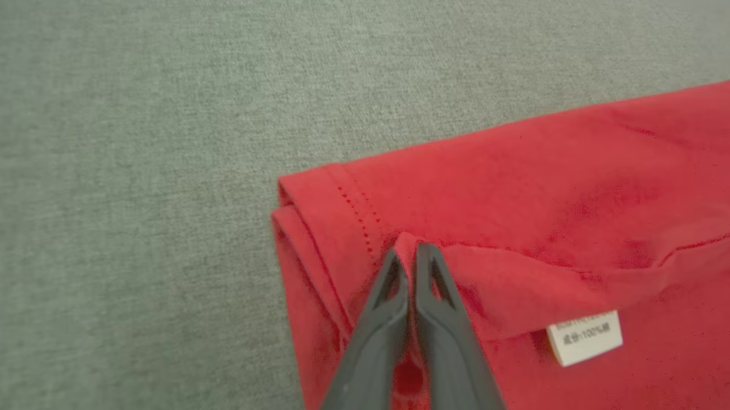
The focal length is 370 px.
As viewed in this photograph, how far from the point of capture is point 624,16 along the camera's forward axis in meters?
0.187

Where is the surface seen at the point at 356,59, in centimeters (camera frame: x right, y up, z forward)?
(-0.3, 5.6, 14.1)

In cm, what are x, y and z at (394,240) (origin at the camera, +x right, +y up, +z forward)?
(0.9, -1.0, 10.4)

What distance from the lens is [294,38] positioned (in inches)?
5.60

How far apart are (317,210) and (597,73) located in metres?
0.145

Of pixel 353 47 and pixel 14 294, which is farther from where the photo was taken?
pixel 353 47

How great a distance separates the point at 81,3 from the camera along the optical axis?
141 mm

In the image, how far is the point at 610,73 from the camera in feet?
0.522

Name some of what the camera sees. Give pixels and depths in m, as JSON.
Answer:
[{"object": "label", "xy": [584, 336], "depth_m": 0.098}]

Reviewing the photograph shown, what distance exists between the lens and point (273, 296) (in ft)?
0.330

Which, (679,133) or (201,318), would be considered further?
(679,133)

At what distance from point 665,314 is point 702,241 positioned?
0.030 m

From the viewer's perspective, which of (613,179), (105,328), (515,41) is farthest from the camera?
(515,41)

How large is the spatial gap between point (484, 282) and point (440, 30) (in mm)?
113

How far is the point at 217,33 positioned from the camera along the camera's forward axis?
0.457ft

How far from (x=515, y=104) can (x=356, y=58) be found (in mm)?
66

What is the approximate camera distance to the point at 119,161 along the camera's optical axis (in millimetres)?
112

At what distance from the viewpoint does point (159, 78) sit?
127mm
